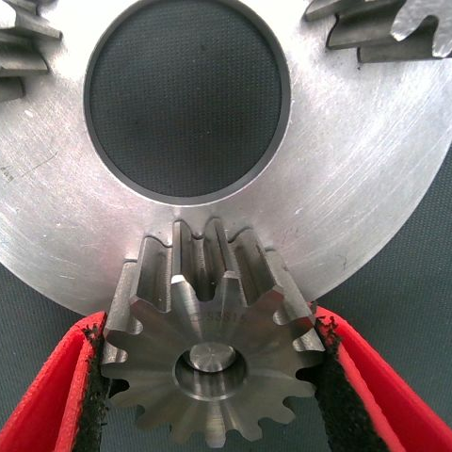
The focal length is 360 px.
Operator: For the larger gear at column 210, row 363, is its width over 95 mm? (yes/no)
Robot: no
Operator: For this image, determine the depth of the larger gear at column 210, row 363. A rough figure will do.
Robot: 3 in
